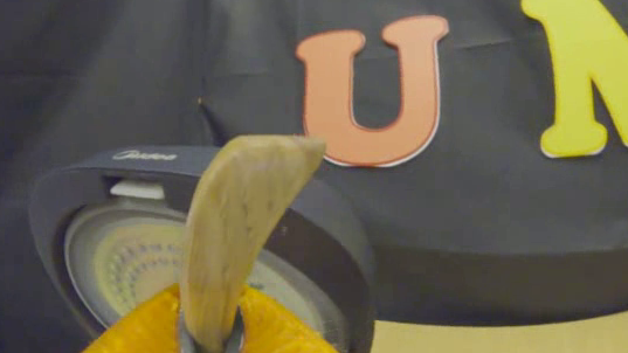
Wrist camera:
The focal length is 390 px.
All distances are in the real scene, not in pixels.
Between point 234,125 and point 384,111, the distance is 400 mm.
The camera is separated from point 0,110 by 698 mm.
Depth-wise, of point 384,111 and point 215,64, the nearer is point 384,111.
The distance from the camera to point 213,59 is 990 mm.
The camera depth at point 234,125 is 954 mm.
